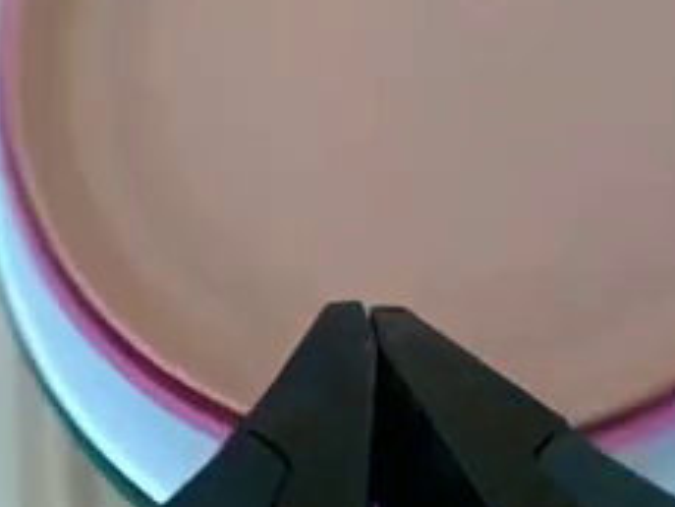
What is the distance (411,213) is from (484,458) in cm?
14.0

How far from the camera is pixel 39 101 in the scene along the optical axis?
0.232m

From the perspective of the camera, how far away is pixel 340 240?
0.213m

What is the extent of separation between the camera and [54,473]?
0.885 feet

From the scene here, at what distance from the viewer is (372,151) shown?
0.708 ft

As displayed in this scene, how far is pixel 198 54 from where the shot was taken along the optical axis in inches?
9.18

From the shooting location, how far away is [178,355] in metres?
0.206

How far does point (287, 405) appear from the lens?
0.258ft

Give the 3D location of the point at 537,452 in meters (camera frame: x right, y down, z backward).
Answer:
(0.015, 0.014, -0.072)

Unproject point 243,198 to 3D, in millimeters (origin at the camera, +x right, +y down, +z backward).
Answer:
(-22, -13, -221)

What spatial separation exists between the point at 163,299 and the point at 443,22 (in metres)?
0.090

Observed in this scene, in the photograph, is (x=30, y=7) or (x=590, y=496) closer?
(x=590, y=496)

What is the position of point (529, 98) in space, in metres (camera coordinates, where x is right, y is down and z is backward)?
(0.041, -0.034, -0.207)

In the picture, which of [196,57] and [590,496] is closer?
[590,496]

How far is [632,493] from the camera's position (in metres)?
0.067

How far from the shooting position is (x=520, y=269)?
0.198m

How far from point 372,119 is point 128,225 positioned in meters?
0.063

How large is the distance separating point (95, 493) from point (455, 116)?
14.4 centimetres

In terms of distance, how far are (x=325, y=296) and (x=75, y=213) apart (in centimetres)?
6.3
